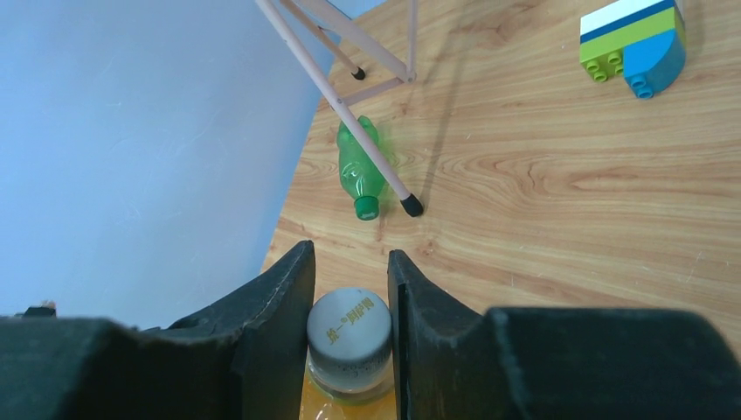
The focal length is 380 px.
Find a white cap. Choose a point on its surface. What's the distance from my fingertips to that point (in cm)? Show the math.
Where the fingertips would meet: at (351, 253), depth ≈ 14.9 cm
White cap: at (348, 325), depth ≈ 12.3 cm
Ahead = object depth − fingertip depth = 12.3 − 14.9 = -2.6 cm
Right of the fingertips ≈ 0.0 cm
Down from the fingertips ≈ 2.1 cm
Distance = √(ahead² + right² + down²) = √((-2.6)² + 0.0² + 2.1²) = 3.3 cm
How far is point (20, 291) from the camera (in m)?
0.56
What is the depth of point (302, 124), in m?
0.79
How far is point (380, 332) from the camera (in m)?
0.12
